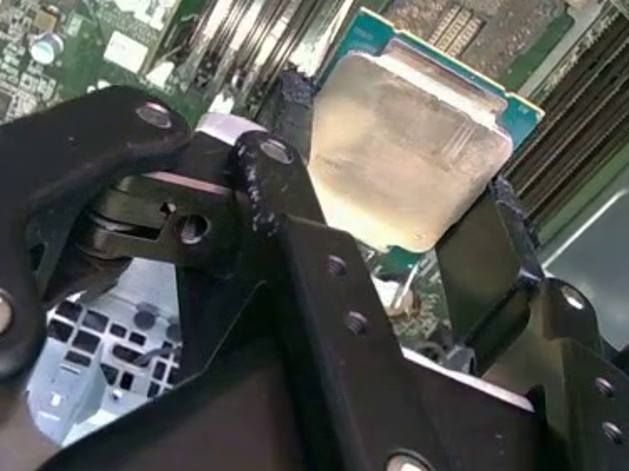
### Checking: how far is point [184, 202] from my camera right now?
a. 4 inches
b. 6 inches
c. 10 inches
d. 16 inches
a.

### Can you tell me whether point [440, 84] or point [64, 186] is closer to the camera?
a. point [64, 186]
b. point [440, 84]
a.

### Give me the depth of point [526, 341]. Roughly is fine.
4 inches

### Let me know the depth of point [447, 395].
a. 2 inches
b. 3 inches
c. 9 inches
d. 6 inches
b.

